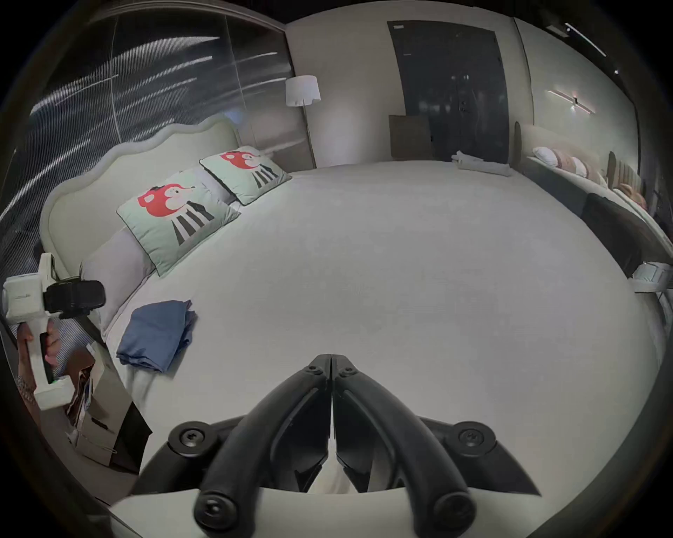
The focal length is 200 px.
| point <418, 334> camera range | 23.4 centimeters |
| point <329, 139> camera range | 239.2 centimeters |
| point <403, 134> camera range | 146.8 centimeters |
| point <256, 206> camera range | 83.8 centimeters |
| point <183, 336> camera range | 29.6 centimeters |
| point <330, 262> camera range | 38.7 centimeters |
